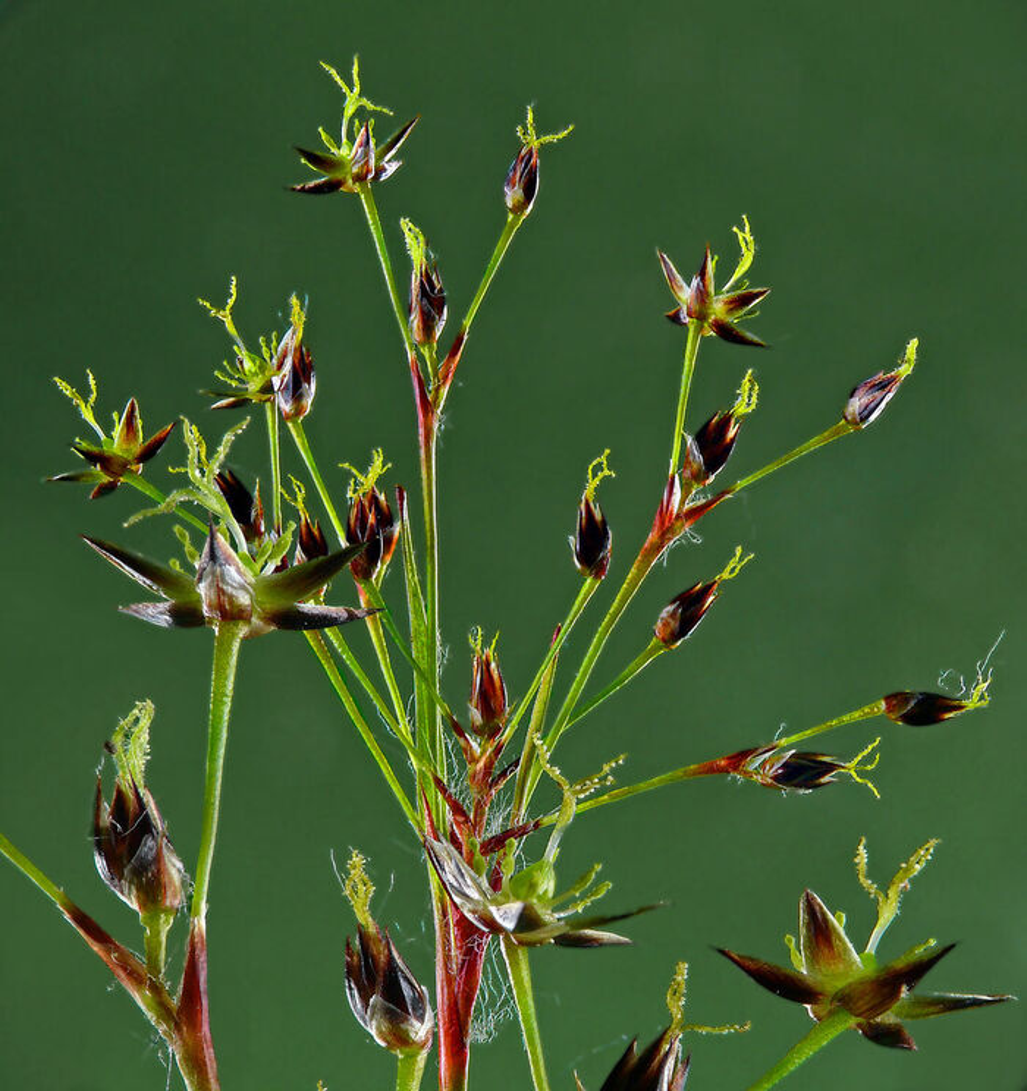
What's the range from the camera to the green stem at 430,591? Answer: 0.053m
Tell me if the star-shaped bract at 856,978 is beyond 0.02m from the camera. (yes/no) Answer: yes
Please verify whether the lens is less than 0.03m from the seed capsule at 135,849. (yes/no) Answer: no
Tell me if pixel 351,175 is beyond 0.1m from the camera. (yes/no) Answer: no
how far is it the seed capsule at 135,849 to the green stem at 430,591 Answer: 0.013m
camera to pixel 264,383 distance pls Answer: 0.055m
